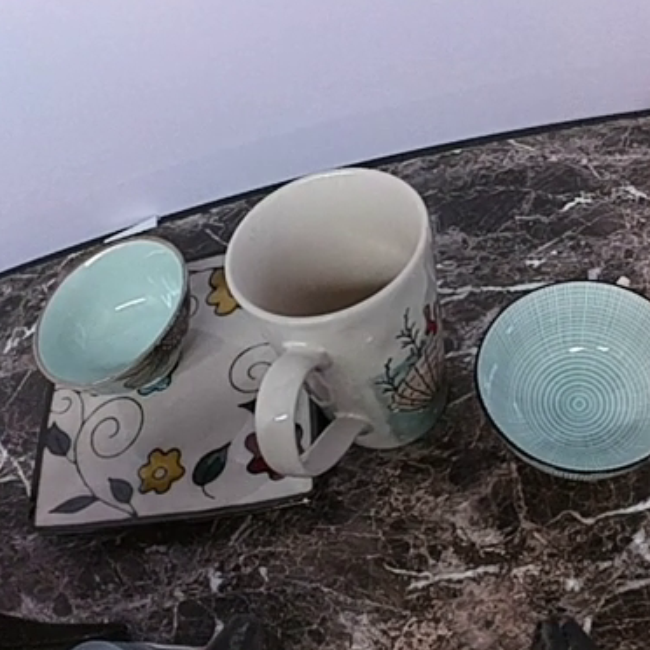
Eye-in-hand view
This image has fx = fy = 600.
[request] am I lined up on the cream mug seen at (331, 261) to within 16 mm
[reply] No.
[request] Which direction and how far sideways to align the fingertips with the patterned tray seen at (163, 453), in millimetres?
[reply] 153 mm left, approximately.
[request] Horizontal alignment with the pale green bowl seen at (586, 380) requires moving which way, left or right?
[reply] Going by the photo, right.
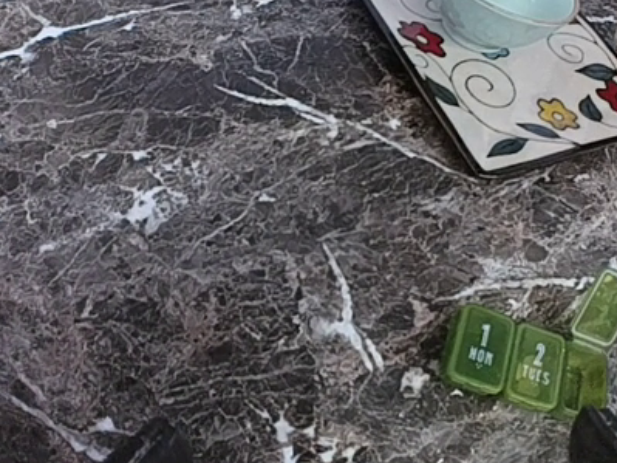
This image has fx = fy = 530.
[request] am I lined up on the pale green bowl seen at (495, 10) to within 36 mm
[reply] No.
[request] Which direction and how far sideways to align the fingertips with the flowered square plate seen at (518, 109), in millimetres?
[reply] 99 mm right, approximately.
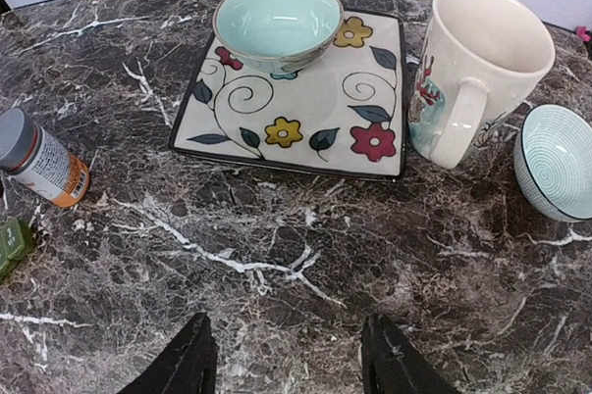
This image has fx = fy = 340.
[request] Which direction and how far sideways to align the fingertips with the cream mug, in millimetres?
[reply] 162 mm right, approximately.
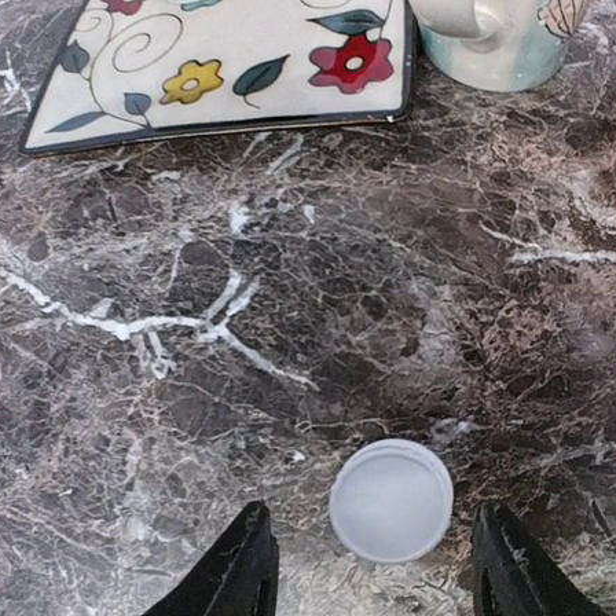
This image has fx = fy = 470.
[request] Which direction and how far sideways to align the fingertips with the cream mug seen at (499, 17), in millimetres?
[reply] 46 mm right, approximately.
